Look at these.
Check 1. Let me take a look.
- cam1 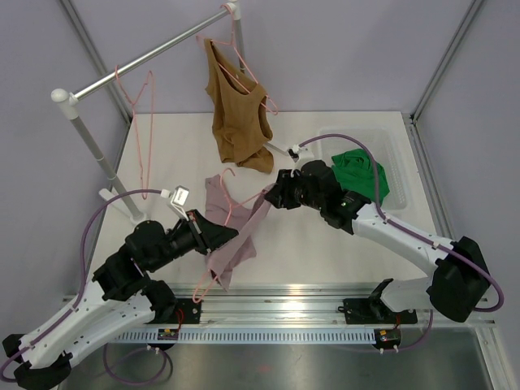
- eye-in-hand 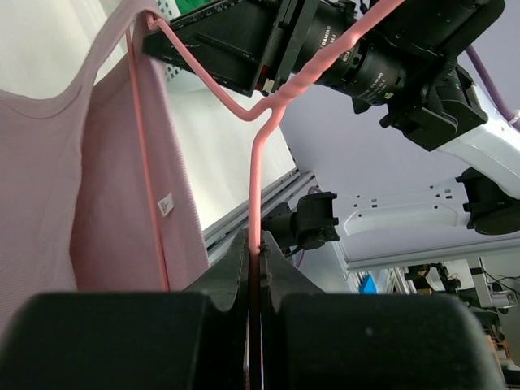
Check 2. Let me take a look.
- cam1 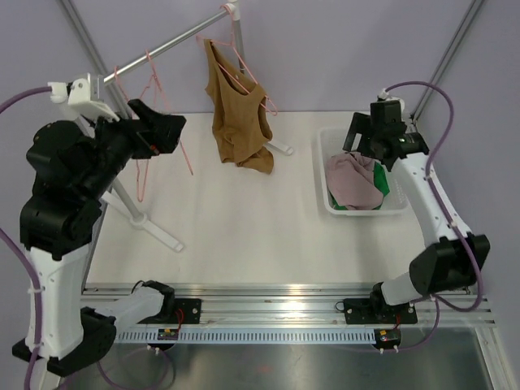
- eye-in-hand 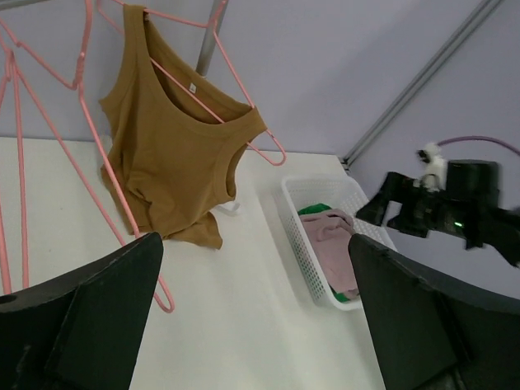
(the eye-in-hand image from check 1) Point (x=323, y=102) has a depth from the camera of 80.4 cm.
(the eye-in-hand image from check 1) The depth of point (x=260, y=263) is 10.5 cm.
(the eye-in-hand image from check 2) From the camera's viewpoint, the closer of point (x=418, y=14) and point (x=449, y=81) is point (x=418, y=14).
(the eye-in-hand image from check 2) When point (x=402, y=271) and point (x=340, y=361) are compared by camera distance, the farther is point (x=340, y=361).
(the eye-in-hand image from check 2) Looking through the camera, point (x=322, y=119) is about 96.5 cm away.
